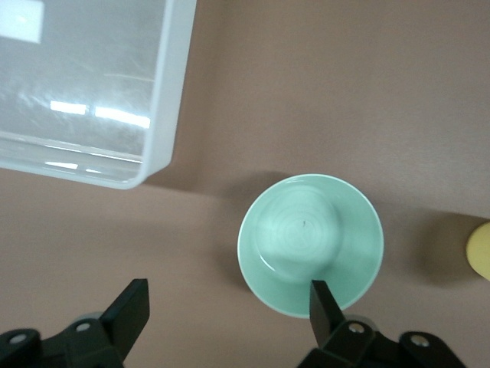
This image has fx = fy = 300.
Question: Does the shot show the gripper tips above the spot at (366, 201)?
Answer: no

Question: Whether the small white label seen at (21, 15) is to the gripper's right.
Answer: no

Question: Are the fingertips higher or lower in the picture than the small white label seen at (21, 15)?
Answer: lower

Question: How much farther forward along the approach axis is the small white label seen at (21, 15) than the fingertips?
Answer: about 11.3 cm

